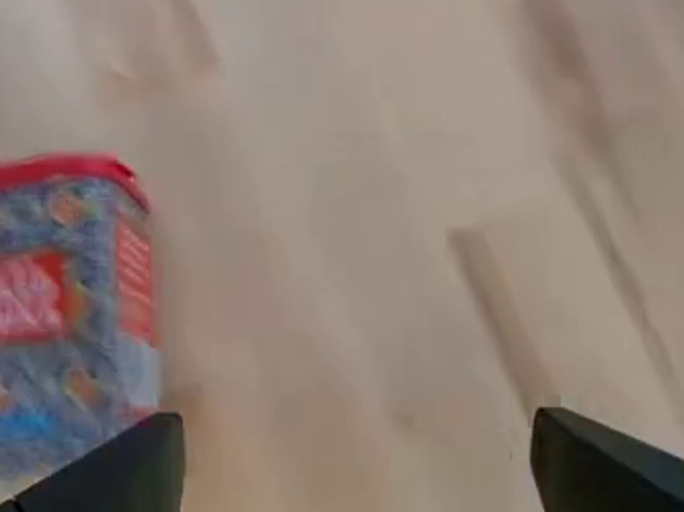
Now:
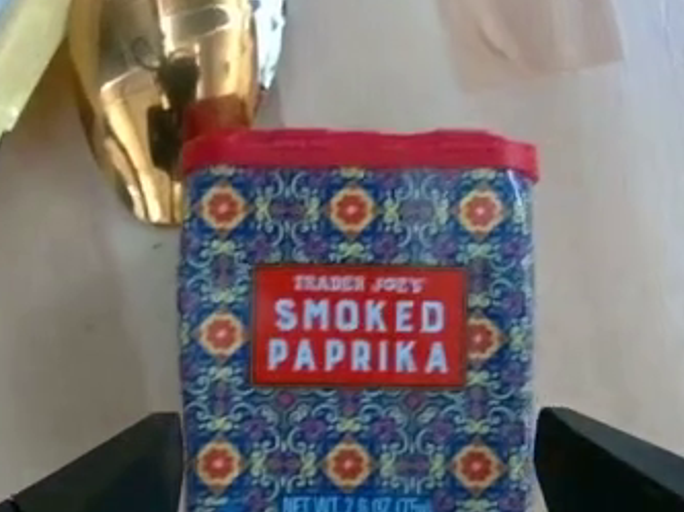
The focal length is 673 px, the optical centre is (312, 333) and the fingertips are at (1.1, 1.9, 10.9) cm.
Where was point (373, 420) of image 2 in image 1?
[6, 362]
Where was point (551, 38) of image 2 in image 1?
[162, 58]
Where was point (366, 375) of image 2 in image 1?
out of view
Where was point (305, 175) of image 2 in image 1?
out of view
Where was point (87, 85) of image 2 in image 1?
out of view
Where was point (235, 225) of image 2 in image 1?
out of view
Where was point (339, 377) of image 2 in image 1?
out of view
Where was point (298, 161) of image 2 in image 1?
out of view
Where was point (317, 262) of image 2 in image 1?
out of view
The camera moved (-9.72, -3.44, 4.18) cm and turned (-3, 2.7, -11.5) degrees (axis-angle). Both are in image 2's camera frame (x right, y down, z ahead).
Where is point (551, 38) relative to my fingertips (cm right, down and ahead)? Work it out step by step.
Match in image 1: (162, 58)
Lens distortion: small
Without the rotation = (162, 58) rotated by (3, -2.7, 11.5) degrees = (188, -16)
Parallax in x = 188 - 551 = -363 px
Pixels from centre = 188 - 312 = -124 px
Depth = (focal length * move right - pixels from centre * move ahead) / parallax = (673 * (-9.72) - (-124) * 4.18) / (-363) = (-6541.56 - (-518.32)) / (-363) = -6023.24 / (-363) = 16.6 cm
Right of the camera ~ 6.0 cm
Down from the camera ~ -7.4 cm
Offset = (right, down, depth) - fingertips = (6.0, -7.4, 16.6) - (1.1, 1.9, 10.9) = (4.9, -9.3, 5.7) cm
Between the fingers? no
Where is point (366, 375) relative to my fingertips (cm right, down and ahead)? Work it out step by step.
Match in image 1: out of view, so can't triangulate
Depth ~ 11.2 cm
Right of the camera = (x - centre x) * depth / focal length = (366 - 312) * 11.2 / 673 = 0.9 cm
Down from the camera = (y - centre y) * depth / focal length = (375 - 333) * 11.2 / 673 = 0.7 cm
Offset = (right, down, depth) - fingertips = (0.9, 0.7, 11.2) - (1.1, 1.9, 10.9) = (-0.2, -1.2, 0.3) cm
Between the fingers? maybe
